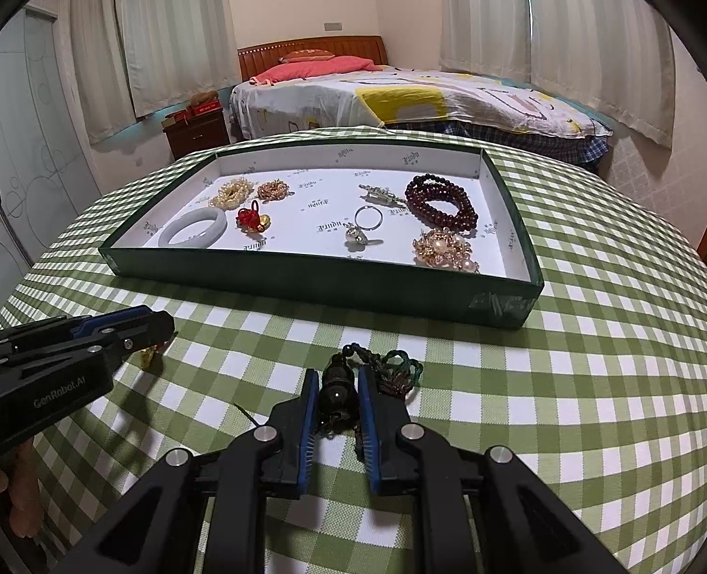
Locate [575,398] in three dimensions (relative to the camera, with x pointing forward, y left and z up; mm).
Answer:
(106, -113, -53)

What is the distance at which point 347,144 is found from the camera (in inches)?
11.33

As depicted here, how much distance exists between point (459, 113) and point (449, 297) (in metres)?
0.634

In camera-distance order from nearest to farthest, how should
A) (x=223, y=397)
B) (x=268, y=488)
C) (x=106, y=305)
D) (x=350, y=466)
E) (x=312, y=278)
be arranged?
(x=268, y=488), (x=350, y=466), (x=223, y=397), (x=312, y=278), (x=106, y=305)

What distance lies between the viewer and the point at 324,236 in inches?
8.21

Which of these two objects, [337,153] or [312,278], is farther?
[337,153]

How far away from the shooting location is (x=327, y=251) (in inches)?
7.69

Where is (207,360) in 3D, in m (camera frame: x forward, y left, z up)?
(0.138, 0.078, -0.039)

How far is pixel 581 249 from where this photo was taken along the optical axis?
0.190m

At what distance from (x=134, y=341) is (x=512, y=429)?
0.610 feet

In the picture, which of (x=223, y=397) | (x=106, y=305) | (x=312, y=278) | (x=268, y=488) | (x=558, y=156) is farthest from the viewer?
(x=558, y=156)

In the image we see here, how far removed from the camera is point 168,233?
231 millimetres

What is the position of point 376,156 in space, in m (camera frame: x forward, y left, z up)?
(0.290, -0.026, 0.141)

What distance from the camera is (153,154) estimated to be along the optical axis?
1.823 m

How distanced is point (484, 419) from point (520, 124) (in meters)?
0.895

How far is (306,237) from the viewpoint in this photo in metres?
0.209

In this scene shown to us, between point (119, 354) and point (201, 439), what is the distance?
5.5 centimetres

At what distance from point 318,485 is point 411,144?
299 millimetres

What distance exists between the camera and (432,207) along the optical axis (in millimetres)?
211

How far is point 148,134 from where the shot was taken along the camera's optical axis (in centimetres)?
168.8

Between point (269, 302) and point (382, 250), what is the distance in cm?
8.1

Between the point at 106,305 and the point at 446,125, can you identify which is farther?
the point at 446,125
